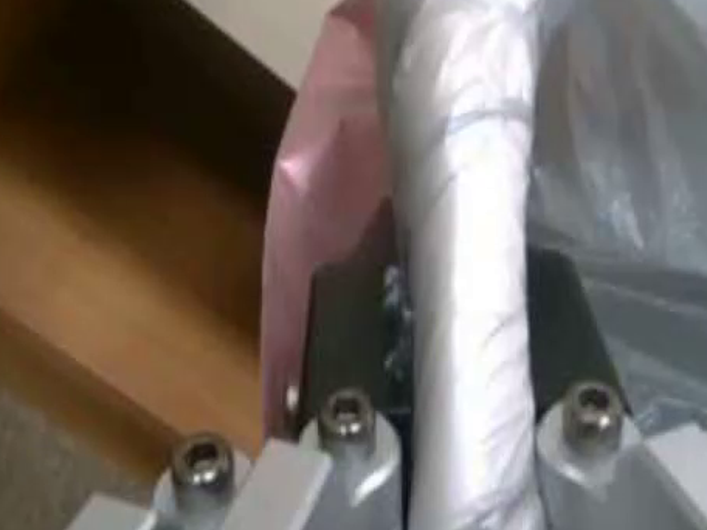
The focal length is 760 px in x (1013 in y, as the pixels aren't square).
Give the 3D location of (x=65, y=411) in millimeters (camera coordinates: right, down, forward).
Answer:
(-197, 75, 533)

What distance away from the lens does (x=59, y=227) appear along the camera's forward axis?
0.542m

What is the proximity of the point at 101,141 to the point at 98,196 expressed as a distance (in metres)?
0.046

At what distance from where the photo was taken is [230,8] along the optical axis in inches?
14.08

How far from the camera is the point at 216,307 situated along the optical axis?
58.6 centimetres

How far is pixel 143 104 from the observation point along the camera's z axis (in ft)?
2.137

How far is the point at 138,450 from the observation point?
0.540 metres

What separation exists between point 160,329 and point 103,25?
0.245 m

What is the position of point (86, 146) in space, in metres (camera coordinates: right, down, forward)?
(-0.207, -0.070, 0.591)

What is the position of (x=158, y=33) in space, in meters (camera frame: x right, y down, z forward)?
(-0.181, -0.163, 0.703)

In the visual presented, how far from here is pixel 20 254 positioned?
1.684 feet

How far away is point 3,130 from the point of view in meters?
0.553

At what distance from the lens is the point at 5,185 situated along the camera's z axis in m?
0.532

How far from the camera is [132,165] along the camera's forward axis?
61.0 cm

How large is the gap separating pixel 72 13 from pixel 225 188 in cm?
17.1
